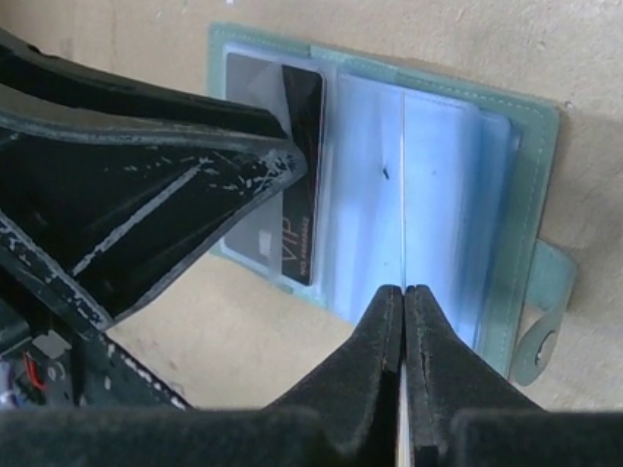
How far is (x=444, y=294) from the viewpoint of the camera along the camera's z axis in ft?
0.69

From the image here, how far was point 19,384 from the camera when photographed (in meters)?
0.57

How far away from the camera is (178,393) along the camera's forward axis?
39.2cm

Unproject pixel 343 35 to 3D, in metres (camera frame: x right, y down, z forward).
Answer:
(0.012, -0.070, 0.225)

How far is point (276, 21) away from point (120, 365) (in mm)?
270

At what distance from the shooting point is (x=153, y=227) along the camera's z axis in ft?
0.68

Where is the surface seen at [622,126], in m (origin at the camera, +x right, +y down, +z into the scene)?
(0.083, -0.029, 0.160)

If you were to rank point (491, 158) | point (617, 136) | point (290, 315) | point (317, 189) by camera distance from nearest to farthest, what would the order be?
1. point (617, 136)
2. point (491, 158)
3. point (317, 189)
4. point (290, 315)

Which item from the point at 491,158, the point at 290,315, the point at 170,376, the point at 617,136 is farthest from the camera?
the point at 170,376

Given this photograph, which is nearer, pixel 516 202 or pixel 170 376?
pixel 516 202

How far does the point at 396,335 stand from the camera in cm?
10.9

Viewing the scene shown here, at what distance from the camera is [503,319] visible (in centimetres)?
20.1

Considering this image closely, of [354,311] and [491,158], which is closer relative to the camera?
[491,158]

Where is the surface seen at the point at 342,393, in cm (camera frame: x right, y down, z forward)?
(0.4, 2.1, 8.4)

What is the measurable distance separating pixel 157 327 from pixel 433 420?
334mm

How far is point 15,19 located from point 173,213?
0.28 meters

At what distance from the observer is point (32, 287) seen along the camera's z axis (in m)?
0.19

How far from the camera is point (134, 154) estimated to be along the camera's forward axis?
193 mm

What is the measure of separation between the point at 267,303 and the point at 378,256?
0.292 feet

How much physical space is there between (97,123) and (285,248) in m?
0.10

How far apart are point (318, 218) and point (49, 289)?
97 millimetres

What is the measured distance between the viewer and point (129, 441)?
3.5cm

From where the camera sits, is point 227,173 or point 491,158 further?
point 227,173
